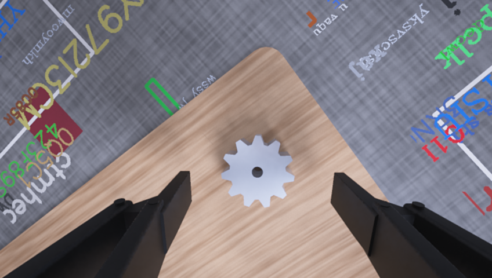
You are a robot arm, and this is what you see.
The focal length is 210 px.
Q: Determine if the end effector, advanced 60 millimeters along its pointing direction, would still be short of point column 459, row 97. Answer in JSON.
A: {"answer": false}
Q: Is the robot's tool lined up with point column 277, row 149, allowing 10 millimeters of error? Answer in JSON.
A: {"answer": false}
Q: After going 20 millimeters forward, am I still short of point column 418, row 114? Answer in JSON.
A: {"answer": true}
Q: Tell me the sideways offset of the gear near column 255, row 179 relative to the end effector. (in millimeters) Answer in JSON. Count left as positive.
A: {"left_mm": 3}
